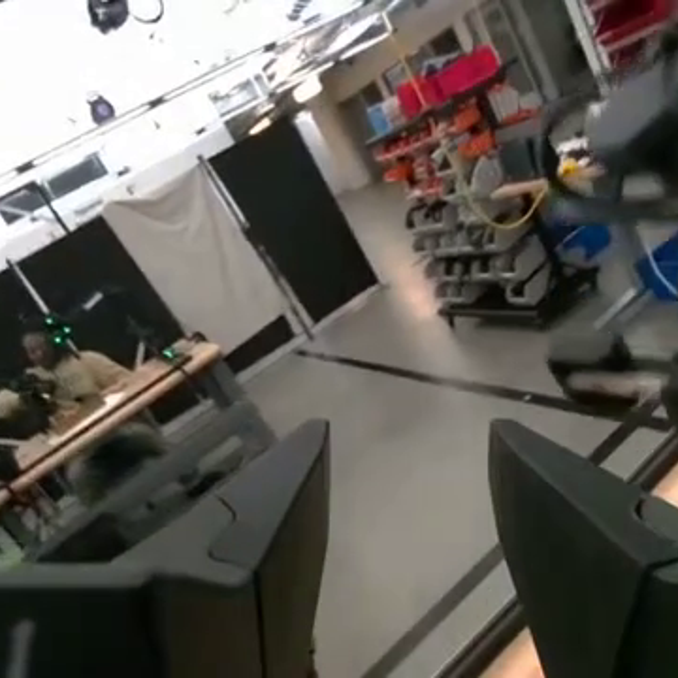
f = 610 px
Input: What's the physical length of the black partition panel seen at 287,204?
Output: ~59.1 in.
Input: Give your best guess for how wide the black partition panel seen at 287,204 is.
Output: ~28.0 in.
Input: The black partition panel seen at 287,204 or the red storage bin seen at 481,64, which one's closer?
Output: The red storage bin.
